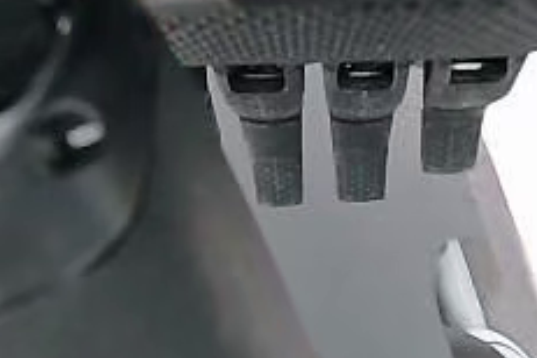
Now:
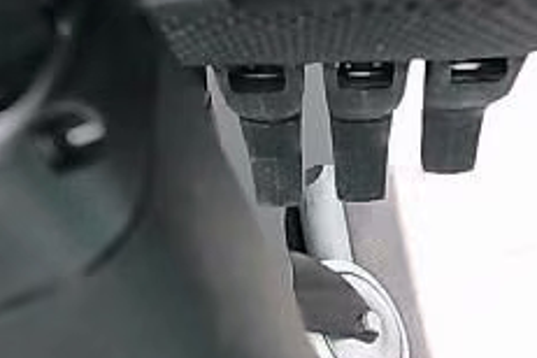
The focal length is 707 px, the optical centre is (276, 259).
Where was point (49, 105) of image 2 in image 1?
on the gripper
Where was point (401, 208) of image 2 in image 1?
[535, 274]
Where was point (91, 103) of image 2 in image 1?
on the gripper
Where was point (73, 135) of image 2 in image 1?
on the gripper
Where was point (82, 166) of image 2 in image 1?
on the gripper
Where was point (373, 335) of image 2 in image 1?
out of view
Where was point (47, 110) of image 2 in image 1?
on the gripper
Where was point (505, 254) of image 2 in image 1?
out of view
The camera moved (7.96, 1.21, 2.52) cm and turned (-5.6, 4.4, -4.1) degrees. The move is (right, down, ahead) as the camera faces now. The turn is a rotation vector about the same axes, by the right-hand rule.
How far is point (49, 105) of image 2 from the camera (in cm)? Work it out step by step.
Same point in image 1: it moves with the camera, so can't triangulate
Depth by eye ≈ 5.3 cm
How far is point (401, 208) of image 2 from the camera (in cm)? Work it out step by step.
Same point in image 1: (535, 274)
Lens distortion: small
With the camera's turn undone = (535, 274) rotated by (5.6, -4.4, 4.1) degrees = (476, 221)
Parallax in x = 476 - 401 = 75 px
Pixels from centre = 476 - 276 = 200 px
Depth = (focal length * move right - pixels from centre * move ahead) / parallax = (707 * 7.96 - 200 * 2.52) / 75 = (5627.72 - 504) / 75 = 5123.72 / 75 = 68.3 cm
